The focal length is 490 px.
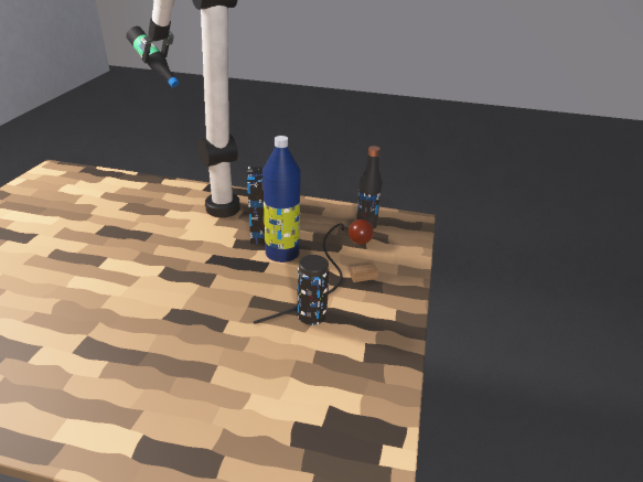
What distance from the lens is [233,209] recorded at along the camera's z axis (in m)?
1.408

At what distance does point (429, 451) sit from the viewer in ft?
6.090

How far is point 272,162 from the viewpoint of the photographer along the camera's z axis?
111.6 centimetres

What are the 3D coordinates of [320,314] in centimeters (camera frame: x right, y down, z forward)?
(-0.3, 15.6, 104.1)

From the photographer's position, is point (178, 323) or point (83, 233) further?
point (83, 233)

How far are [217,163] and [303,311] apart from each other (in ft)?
1.723

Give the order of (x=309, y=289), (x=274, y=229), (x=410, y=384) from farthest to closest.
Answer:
(x=274, y=229) > (x=309, y=289) > (x=410, y=384)

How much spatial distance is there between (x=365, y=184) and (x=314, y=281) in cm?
42.1

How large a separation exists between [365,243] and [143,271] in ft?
1.838

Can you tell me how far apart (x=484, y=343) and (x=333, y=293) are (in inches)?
57.26

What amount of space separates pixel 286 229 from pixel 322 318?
0.253 metres

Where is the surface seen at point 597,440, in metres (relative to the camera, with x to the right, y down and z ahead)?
(1.075, 0.779, 1.923)

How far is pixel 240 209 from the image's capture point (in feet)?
4.780

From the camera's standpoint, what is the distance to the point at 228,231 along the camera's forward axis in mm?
1355

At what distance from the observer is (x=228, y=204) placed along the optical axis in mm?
1406

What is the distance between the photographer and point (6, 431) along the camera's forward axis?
0.819 metres

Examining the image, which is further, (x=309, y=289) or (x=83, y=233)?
(x=83, y=233)

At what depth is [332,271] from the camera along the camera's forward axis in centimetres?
121.8

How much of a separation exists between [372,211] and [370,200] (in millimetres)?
36

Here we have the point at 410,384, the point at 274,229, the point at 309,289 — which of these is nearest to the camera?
the point at 410,384

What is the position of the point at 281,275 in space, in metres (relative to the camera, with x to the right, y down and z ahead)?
(-0.097, 0.083, 1.200)

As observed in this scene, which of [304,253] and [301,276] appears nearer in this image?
[301,276]

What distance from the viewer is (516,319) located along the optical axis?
2.494 m
